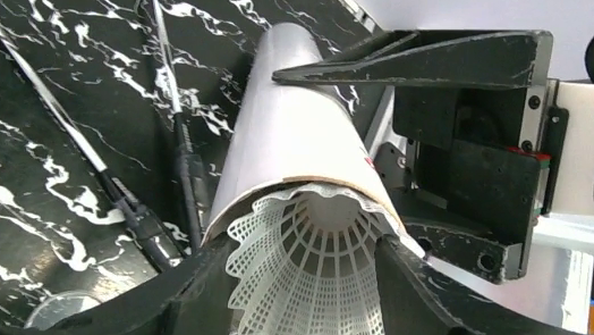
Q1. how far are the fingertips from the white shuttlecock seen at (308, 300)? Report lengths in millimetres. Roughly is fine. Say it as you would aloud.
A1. Twenty-eight millimetres.

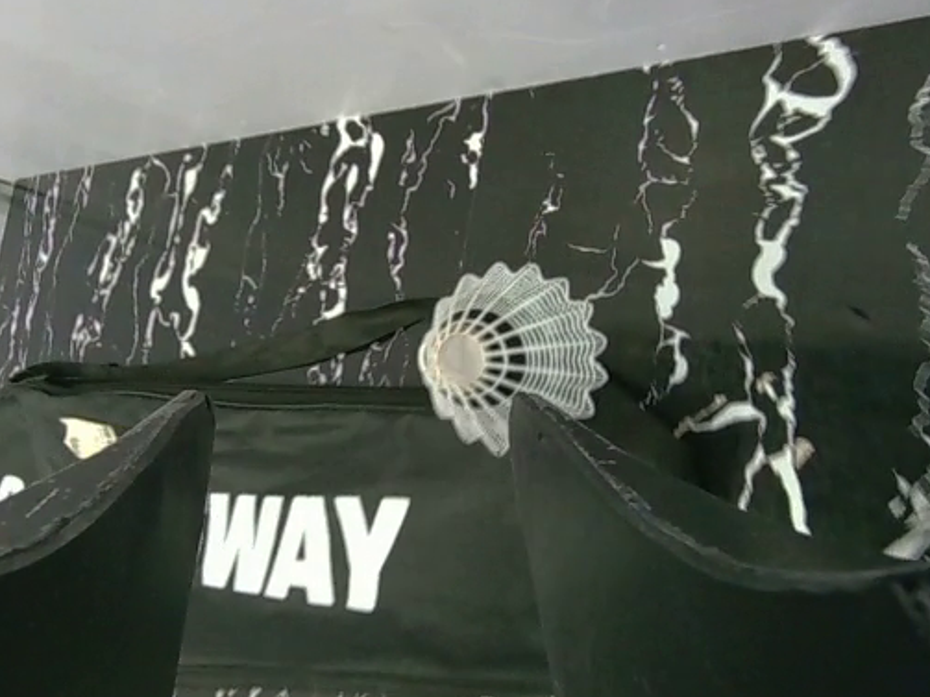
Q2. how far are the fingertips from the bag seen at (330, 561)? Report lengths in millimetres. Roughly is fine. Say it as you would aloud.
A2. Two hundred seven millimetres.

